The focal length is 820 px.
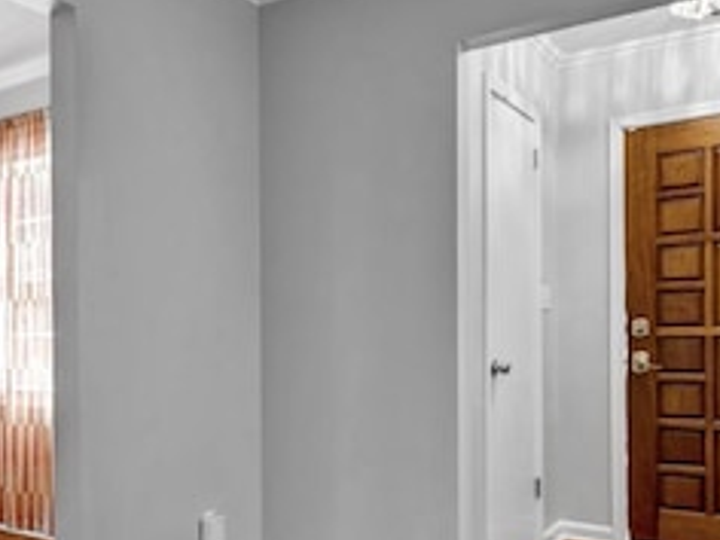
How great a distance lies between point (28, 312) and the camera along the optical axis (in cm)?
430

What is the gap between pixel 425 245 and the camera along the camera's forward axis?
3.17 meters

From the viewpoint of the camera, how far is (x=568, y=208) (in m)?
4.55

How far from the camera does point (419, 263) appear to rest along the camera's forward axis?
318cm

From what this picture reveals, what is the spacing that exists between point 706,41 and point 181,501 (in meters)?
3.25

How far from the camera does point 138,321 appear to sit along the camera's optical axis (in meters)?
2.81

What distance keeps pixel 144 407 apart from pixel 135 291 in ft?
1.36

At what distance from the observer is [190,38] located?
315 cm

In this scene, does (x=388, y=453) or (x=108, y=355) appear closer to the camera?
(x=108, y=355)

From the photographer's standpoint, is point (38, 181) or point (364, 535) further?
point (38, 181)

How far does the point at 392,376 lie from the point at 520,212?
1.18 m

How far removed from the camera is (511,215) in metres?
3.85

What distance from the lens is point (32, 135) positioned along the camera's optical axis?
14.5 feet

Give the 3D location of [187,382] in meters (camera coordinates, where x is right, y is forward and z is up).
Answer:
(-0.67, 3.03, -0.43)

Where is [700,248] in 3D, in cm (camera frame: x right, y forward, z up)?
(156, 429, 8)

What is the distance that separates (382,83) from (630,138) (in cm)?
173

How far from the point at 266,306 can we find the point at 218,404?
0.49 metres

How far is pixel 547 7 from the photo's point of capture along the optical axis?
2.99m

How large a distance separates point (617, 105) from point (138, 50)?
258cm

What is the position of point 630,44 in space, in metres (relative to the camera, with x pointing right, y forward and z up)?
(1.26, 4.43, 1.08)

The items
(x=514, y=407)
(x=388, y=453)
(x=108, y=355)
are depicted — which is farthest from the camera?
(x=514, y=407)

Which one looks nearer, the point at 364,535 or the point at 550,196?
the point at 364,535

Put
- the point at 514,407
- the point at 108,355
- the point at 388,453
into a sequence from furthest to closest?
1. the point at 514,407
2. the point at 388,453
3. the point at 108,355
